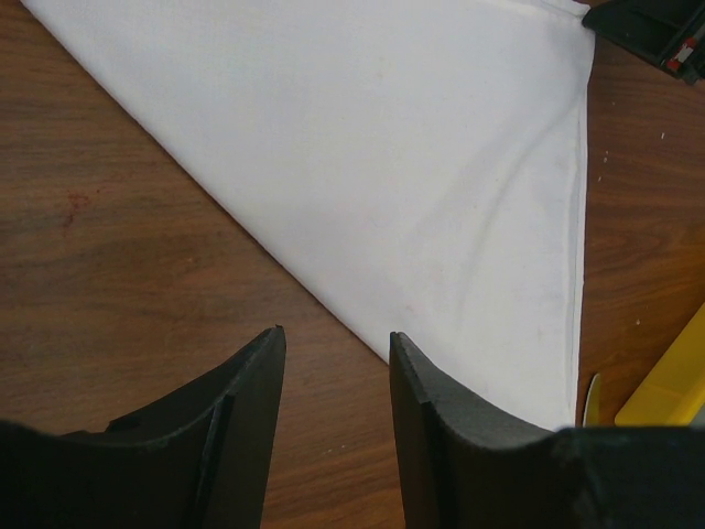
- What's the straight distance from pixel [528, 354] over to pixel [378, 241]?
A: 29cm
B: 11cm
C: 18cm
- C
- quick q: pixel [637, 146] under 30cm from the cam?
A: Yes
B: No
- B
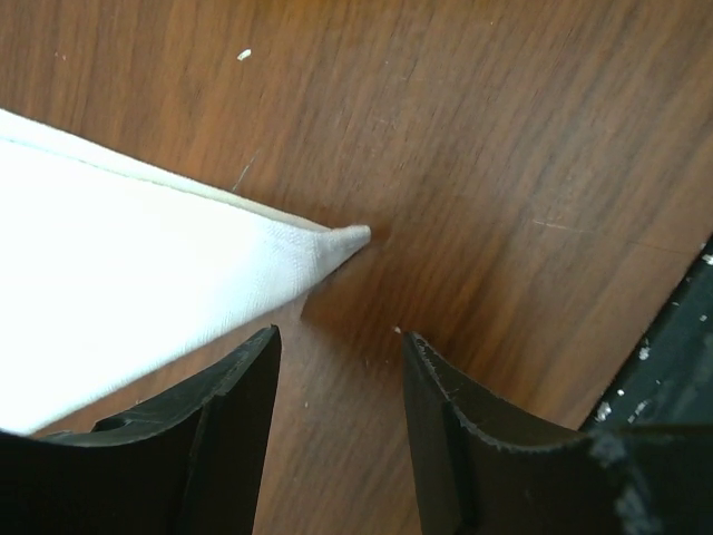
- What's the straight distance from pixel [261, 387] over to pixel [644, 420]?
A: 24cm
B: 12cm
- B
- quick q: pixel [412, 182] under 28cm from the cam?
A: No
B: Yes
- B
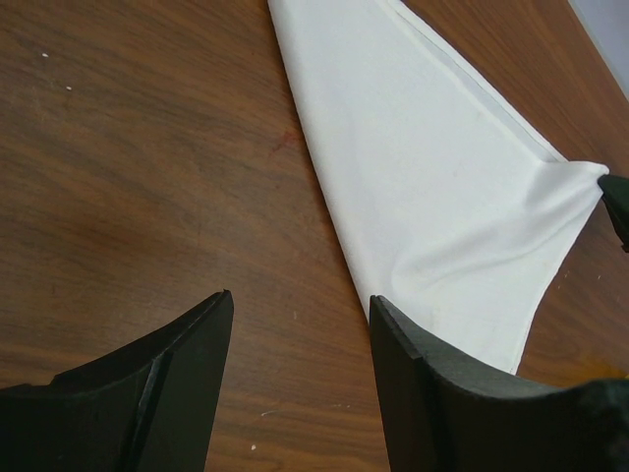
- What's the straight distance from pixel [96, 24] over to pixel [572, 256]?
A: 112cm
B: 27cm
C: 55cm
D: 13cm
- C
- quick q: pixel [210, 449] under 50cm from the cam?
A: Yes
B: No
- A
